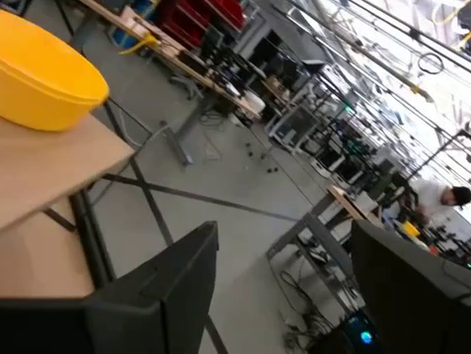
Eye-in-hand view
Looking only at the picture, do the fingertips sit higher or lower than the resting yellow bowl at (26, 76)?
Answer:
Lower.
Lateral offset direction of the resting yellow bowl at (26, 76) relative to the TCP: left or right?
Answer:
Left.
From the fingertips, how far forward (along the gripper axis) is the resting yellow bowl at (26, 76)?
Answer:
16.2 cm.
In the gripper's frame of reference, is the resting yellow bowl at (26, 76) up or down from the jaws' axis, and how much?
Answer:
Up: 4.3 cm.
